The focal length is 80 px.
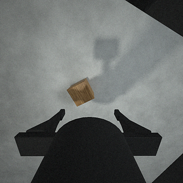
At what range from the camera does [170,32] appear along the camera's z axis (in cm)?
19.8

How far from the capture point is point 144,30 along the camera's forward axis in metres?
0.196

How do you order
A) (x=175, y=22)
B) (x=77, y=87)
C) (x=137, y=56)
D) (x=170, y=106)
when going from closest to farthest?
(x=77, y=87) → (x=137, y=56) → (x=170, y=106) → (x=175, y=22)

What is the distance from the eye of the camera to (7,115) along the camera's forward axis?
261 mm

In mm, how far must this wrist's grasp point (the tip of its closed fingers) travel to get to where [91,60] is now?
144

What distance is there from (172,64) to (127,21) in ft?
0.545

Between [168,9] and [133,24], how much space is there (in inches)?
49.10

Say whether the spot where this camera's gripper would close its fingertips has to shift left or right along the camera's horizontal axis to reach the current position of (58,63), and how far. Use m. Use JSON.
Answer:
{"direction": "left", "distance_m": 0.085}

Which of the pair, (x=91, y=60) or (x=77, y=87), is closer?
(x=77, y=87)

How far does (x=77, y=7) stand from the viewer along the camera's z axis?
0.183m

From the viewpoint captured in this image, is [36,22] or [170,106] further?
[170,106]

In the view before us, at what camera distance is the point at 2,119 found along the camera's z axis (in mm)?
265

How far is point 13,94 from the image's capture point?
24.1 cm

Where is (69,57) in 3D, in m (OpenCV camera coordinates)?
(-0.059, -0.088, 0.213)

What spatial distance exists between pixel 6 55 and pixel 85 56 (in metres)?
0.204

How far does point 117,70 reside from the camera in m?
0.223

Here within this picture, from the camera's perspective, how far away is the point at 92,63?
0.218m

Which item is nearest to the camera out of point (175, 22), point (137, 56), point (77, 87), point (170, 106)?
point (77, 87)

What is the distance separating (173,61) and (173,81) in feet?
0.184

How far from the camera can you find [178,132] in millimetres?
287

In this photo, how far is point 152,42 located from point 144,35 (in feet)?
0.092

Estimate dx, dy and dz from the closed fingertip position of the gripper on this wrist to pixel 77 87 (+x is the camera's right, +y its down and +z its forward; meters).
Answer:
(-0.030, -0.041, 0.060)

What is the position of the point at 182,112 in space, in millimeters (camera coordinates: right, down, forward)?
(297, 68, 263)

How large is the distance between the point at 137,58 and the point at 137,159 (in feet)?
1.256

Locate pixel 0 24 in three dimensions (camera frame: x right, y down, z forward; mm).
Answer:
(-215, -158, 191)
